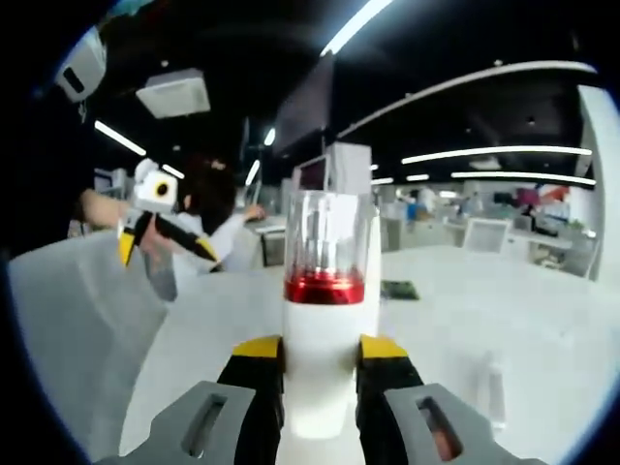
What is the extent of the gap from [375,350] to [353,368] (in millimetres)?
16

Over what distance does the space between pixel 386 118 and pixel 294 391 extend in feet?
14.098

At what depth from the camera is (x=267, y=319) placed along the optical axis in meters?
0.330

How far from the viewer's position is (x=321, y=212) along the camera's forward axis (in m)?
0.081

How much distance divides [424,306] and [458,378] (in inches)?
7.92

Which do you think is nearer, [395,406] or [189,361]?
[395,406]

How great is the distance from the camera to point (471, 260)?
65.6cm

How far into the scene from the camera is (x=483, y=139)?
290.9 cm

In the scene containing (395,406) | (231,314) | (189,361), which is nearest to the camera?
(395,406)

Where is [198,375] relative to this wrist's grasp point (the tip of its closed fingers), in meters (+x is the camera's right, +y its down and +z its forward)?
(-0.160, 0.105, 0.047)

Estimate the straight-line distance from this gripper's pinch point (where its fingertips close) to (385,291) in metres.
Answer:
0.341

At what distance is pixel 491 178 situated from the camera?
11.248 feet

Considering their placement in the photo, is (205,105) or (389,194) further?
(389,194)

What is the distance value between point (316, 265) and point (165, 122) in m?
4.387

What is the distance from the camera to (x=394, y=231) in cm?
335.9

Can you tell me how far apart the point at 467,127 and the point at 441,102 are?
986 millimetres

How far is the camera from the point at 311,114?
618 mm

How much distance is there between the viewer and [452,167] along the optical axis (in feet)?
13.574

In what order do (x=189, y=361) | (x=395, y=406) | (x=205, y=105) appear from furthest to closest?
(x=205, y=105) → (x=189, y=361) → (x=395, y=406)

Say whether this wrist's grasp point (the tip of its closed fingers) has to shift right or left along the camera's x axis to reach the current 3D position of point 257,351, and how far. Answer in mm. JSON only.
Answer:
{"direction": "left", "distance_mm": 41}

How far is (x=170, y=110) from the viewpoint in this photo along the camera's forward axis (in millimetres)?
1898

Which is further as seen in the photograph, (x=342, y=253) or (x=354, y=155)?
(x=354, y=155)

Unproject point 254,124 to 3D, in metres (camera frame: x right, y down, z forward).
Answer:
(-1.309, -2.287, 3.361)

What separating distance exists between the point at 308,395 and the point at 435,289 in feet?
1.457

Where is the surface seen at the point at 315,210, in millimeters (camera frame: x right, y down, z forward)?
(-3, -13, 81)

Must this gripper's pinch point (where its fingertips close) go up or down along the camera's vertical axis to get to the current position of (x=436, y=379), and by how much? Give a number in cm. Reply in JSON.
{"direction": "down", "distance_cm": 10.3}

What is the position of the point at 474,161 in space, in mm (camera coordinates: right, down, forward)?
(3706, -1973, 3700)
